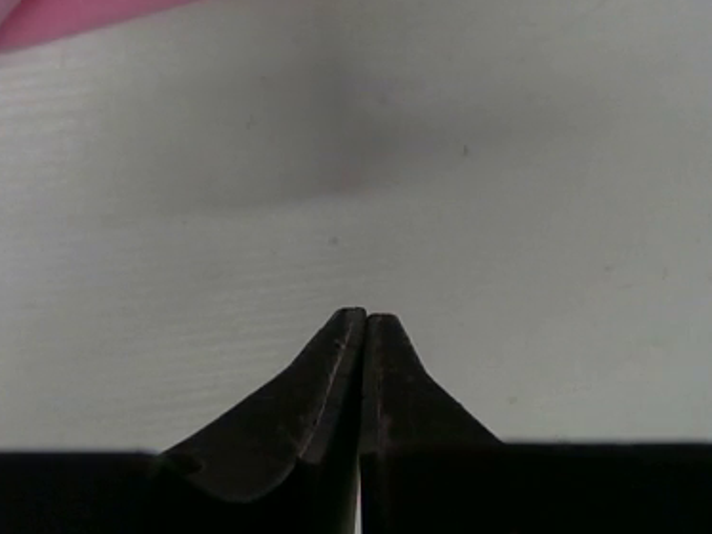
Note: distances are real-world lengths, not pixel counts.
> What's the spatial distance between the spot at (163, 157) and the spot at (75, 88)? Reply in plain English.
It's about 2 centimetres.
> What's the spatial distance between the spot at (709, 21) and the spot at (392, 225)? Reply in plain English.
It's about 9 centimetres.
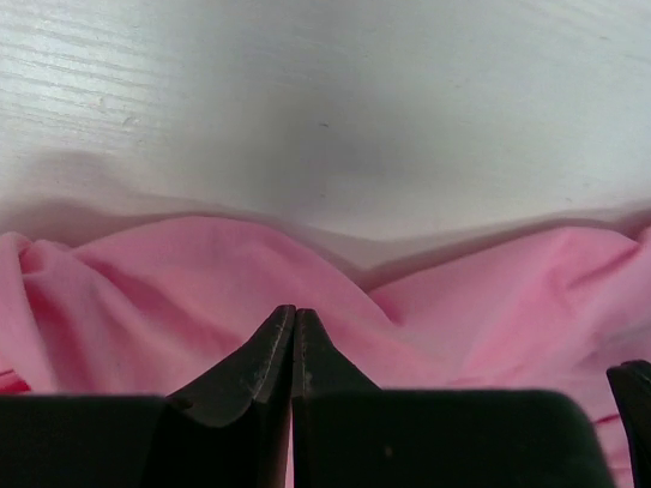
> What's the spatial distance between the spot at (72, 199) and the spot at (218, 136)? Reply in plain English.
It's about 5 centimetres.
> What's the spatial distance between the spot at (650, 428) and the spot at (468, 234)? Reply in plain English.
It's about 10 centimetres.
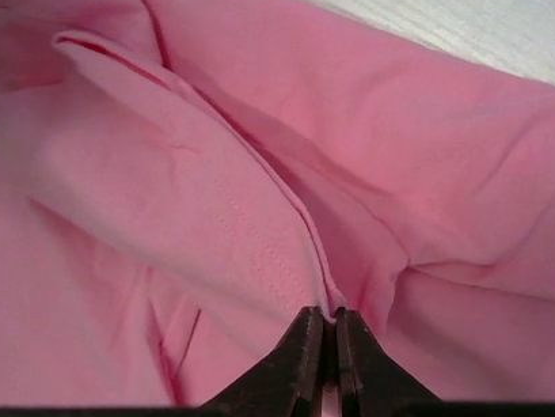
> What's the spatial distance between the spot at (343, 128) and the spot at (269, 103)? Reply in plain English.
It's about 3 centimetres.
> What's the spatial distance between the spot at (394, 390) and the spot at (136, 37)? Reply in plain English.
It's about 19 centimetres.
